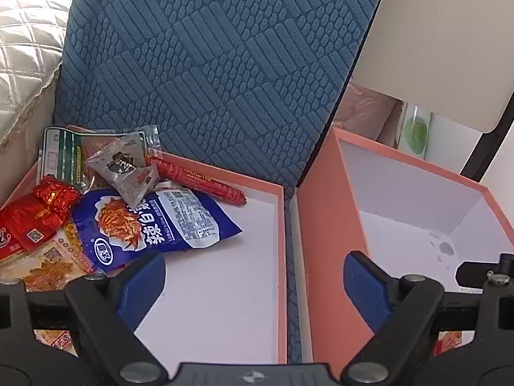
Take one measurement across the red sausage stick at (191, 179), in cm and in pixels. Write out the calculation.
Real size ≈ 14.0 cm
Opposite edges: (146, 160), (245, 203)
Apparent size = √((245 - 146)² + (203 - 160)²) = 108 px
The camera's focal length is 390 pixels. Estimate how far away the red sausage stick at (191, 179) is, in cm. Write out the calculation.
Distance = focal length × real size / apparent size = 390 × 14.0 / 108 = 50.6 cm
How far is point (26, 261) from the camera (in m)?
0.327
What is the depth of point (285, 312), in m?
0.398
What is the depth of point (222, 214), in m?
0.474
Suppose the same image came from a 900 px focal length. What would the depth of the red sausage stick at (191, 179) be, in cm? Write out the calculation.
Distance = focal length × real size / apparent size = 900 × 14.0 / 108 = 116.7 cm
